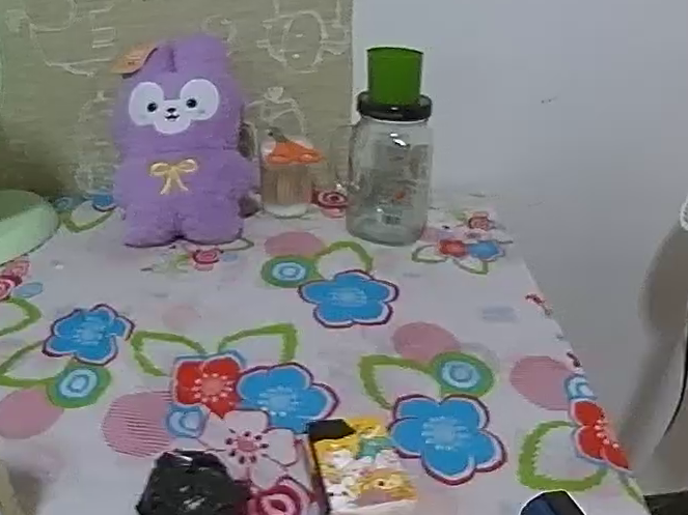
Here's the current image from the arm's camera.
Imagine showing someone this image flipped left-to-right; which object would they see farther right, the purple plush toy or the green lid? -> the purple plush toy
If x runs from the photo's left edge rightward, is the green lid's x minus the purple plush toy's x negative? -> no
